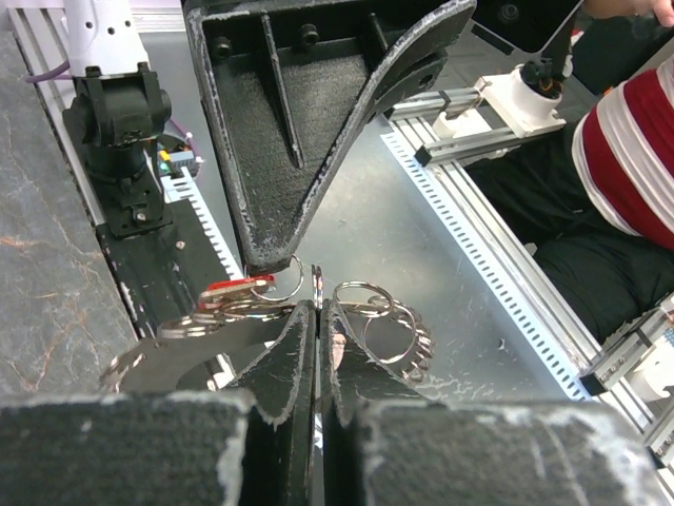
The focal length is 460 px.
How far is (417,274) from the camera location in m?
0.64

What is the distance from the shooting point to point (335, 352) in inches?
3.92

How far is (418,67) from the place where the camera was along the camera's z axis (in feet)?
0.59

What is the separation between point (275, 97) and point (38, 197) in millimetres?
462

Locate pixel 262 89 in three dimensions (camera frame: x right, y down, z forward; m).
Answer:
(-0.025, -0.055, 0.151)

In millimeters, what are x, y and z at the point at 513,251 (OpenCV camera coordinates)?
(283, -3, 738)

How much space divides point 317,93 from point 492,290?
22.90 inches

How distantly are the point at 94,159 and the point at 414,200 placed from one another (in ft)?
1.47

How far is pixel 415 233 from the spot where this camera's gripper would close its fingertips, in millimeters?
544

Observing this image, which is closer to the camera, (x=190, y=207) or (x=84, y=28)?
(x=84, y=28)

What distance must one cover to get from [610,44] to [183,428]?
3.44 m

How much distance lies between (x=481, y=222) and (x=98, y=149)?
564 millimetres

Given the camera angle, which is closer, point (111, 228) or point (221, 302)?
point (221, 302)

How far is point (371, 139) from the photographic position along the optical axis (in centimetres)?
75.7

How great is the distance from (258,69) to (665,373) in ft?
2.66

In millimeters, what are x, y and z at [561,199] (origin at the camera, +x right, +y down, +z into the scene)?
(434, -103, 887)

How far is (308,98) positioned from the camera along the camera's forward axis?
0.15 m

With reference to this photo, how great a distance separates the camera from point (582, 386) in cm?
63.9

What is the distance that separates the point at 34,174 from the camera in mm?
504

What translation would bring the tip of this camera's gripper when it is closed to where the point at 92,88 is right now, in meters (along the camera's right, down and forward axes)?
(-0.218, -0.170, 0.258)

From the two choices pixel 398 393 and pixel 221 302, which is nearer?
pixel 398 393

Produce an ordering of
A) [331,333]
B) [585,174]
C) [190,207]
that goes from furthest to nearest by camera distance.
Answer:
[585,174], [190,207], [331,333]

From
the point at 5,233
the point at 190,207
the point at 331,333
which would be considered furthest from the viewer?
the point at 190,207

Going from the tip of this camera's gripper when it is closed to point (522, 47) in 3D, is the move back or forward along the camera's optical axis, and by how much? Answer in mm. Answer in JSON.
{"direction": "forward", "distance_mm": 47}

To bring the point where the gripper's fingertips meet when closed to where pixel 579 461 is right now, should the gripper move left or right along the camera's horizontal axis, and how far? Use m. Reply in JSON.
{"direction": "right", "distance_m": 0.023}

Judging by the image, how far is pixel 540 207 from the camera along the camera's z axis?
0.91 m

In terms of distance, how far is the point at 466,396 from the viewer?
1.834 ft
